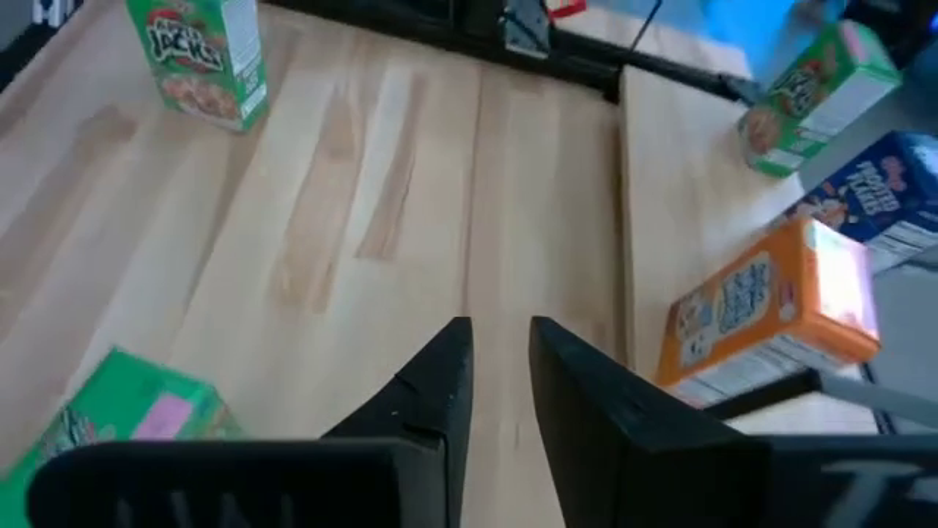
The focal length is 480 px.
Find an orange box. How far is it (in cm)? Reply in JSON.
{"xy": [777, 317], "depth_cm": 24.2}
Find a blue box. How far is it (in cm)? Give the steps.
Position in the image: (874, 200)
Edge pixels: (843, 167), (910, 257)
Size in pixels = √((910 - 843)² + (257 - 167)²) = 112 px
True size ≈ 8.0 cm
Distance from the camera = focal length × true size / size in pixels = 480 × 8.0 / 112 = 34.3 cm
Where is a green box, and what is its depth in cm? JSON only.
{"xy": [842, 75], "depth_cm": 39.4}
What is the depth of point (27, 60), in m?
0.384
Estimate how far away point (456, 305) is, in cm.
36.8
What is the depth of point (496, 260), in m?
0.399
